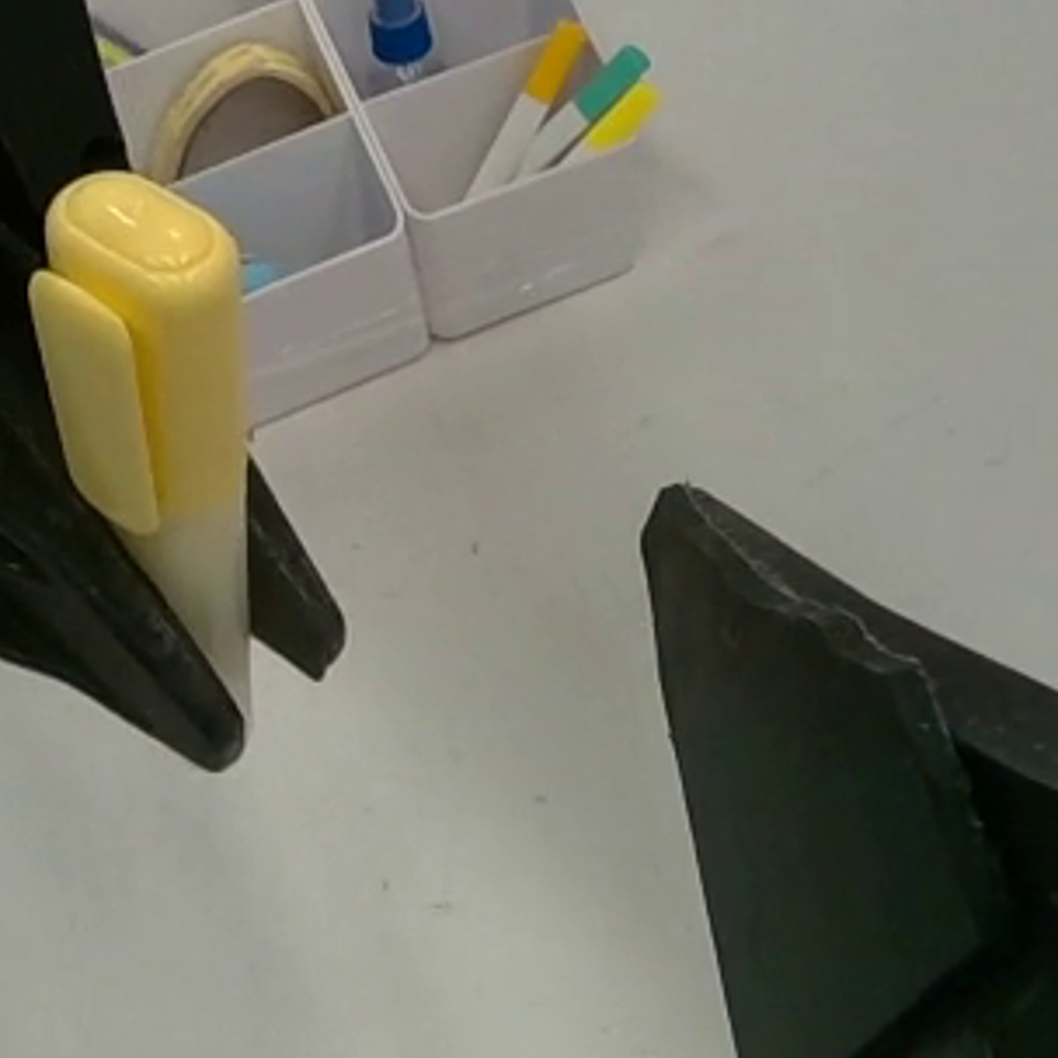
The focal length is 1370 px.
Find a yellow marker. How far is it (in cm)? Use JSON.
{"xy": [140, 314], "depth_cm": 14.1}
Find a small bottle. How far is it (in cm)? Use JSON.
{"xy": [405, 50], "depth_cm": 51.1}
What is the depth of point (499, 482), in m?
0.504
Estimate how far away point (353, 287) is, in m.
0.502
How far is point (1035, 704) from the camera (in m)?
0.087
